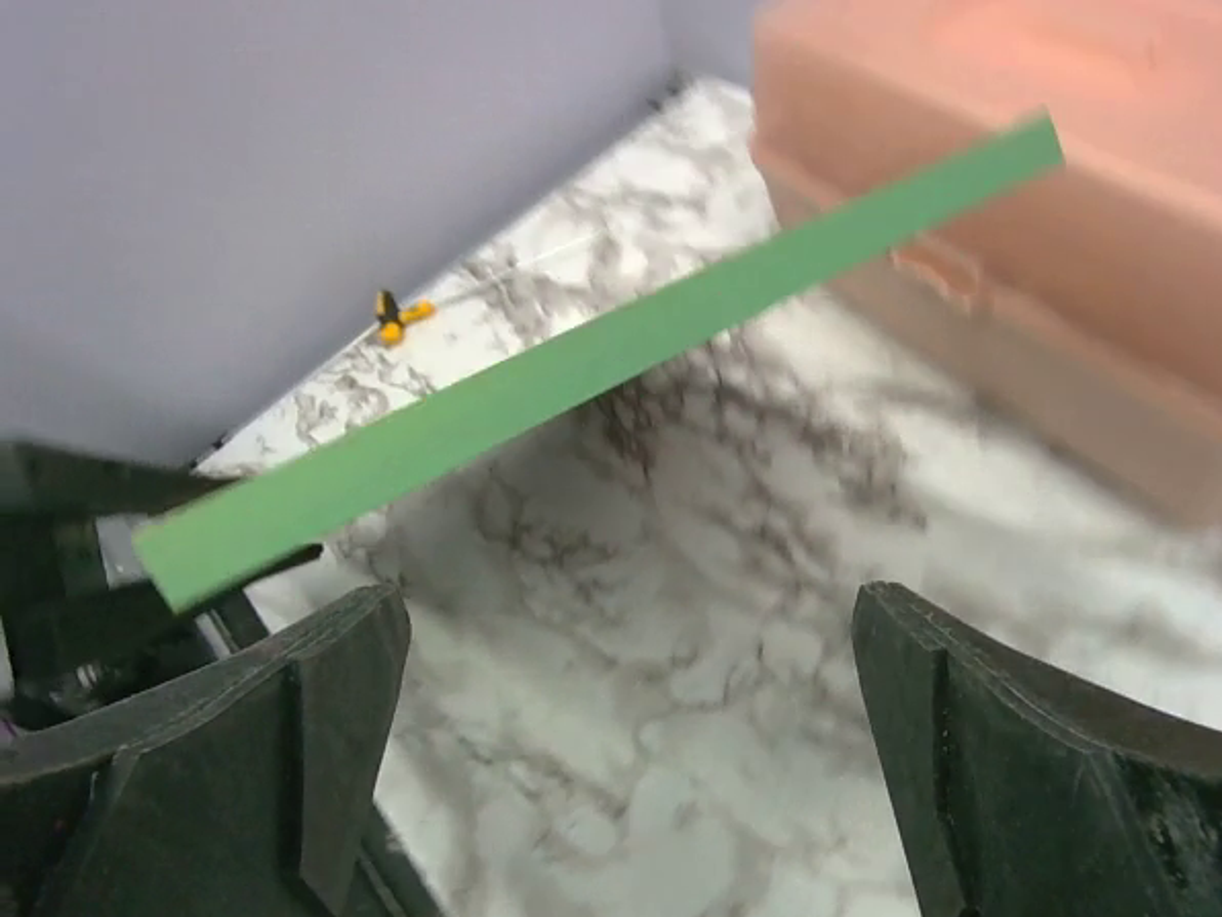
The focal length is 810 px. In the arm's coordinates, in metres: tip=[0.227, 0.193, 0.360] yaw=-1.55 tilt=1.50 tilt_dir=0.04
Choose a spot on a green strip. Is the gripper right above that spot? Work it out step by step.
Green strip: at (234, 532)
Going straight down, the gripper lands at: (805, 910)
Offset right in the image ~ -0.099 m
Offset up in the image ~ 0.034 m
Image right, in the arm's axes = (cos(yaw), sin(yaw)) = (cos(-1.55), sin(-1.55)) = (0.021, -1.000)
Image up, in the arm's axes = (-sin(yaw), cos(yaw)) = (1.000, 0.021)
Move = offset right * image right + offset up * image up = -0.099 * (0.021, -1.000) + 0.034 * (1.000, 0.021) = (0.032, 0.100) m
New position = tip + move = (0.227, 0.193) + (0.032, 0.100) = (0.259, 0.293) m
Length of the move = sqrt(0.032**2 + 0.100**2) = 0.105 m
Lined up (within 0.02 m)? 0.105 >= 0.02, so no
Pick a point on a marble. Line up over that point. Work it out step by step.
Marble: at (630, 788)
Going straight down, the gripper lands at: (805, 910)
Offset right in the image ~ -0.098 m
Offset up in the image ~ 0.071 m
Image right, in the arm's axes = (cos(yaw), sin(yaw)) = (cos(-1.55), sin(-1.55)) = (0.021, -1.000)
Image up, in the arm's axes = (-sin(yaw), cos(yaw)) = (1.000, 0.021)
Move = offset right * image right + offset up * image up = -0.098 * (0.021, -1.000) + 0.071 * (1.000, 0.021) = (0.069, 0.099) m
New position = tip + move = (0.227, 0.193) + (0.069, 0.099) = (0.296, 0.292) m
Length of the move = sqrt(0.069**2 + 0.099**2) = 0.121 m
Already lined up (within 0.02 m)? 0.121 >= 0.02, so no
